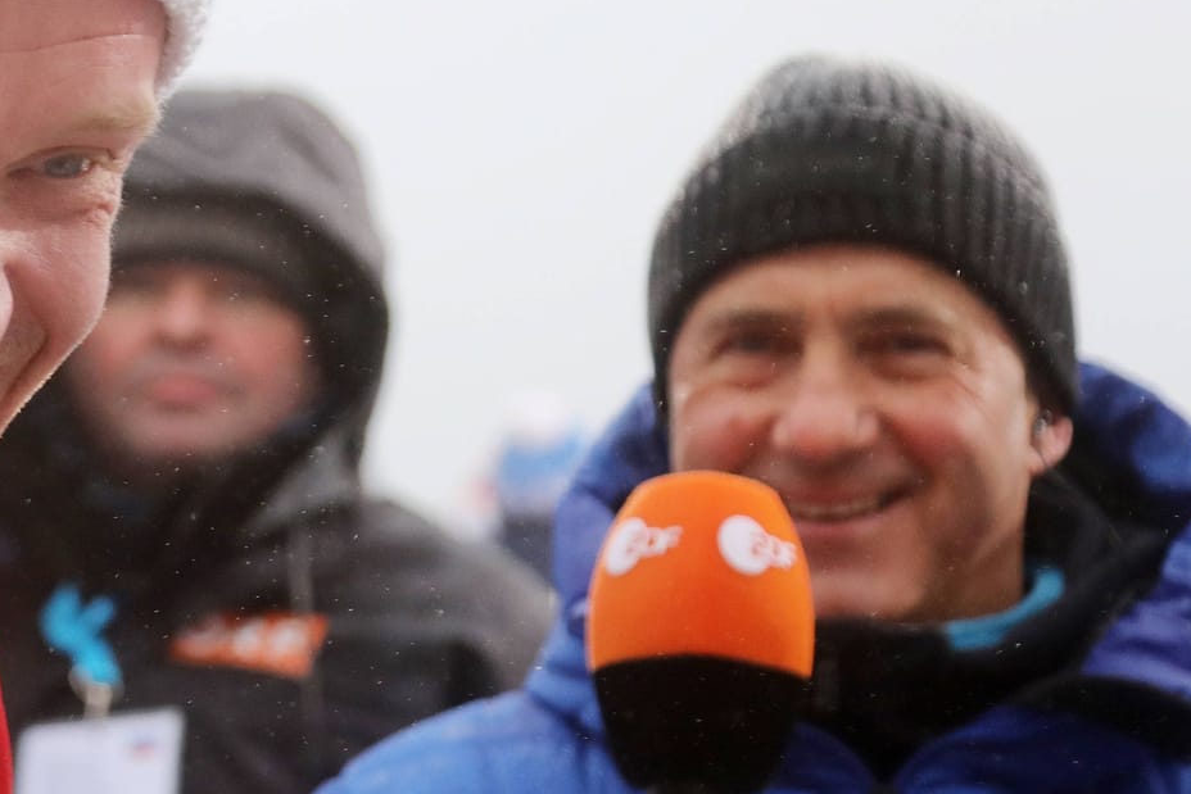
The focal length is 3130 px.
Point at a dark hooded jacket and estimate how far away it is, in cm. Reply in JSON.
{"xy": [248, 520], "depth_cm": 186.8}
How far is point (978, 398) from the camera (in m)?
1.32
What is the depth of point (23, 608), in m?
1.82
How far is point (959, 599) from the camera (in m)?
1.32
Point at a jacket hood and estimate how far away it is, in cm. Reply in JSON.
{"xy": [1110, 467], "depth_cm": 141.9}
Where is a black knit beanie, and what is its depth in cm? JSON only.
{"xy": [869, 194], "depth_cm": 133.1}
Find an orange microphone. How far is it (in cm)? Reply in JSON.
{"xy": [700, 635], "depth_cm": 120.2}
